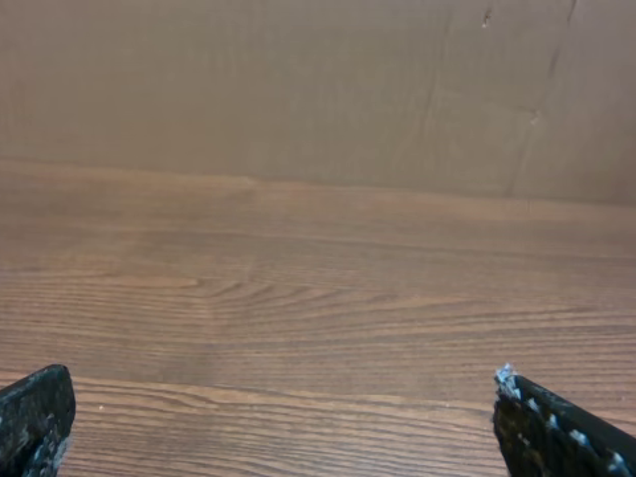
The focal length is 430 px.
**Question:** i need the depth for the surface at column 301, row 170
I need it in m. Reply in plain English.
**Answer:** Approximately 0.627m.

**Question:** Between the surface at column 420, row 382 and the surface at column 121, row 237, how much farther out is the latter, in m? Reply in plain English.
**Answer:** Estimated 0.129m.

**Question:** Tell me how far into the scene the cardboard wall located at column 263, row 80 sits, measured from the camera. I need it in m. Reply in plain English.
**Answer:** It's 0.565m away.

